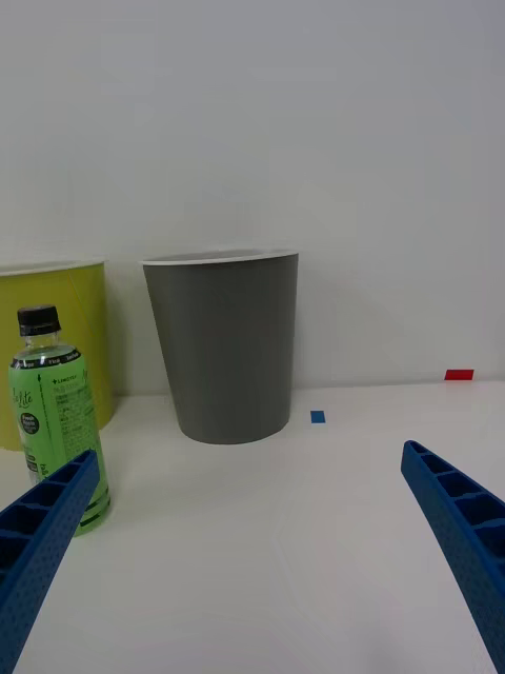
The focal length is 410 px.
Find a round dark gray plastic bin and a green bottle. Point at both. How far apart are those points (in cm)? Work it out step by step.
Round dark gray plastic bin: pixel (226, 340), depth ≈ 46.5 cm
Green bottle: pixel (52, 394), depth ≈ 33.5 cm
Gap across the image ≈ 14.2 cm
Depth gap = 46.5 - 33.5 = 13.0 cm
Straight-line distance = sqrt(gap across the image^2 + depth gap^2) = sqrt(14.2^2 + 13.0^2) = 19.3 cm
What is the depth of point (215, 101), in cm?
55.6
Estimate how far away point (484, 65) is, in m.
0.53
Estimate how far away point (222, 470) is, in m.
0.46
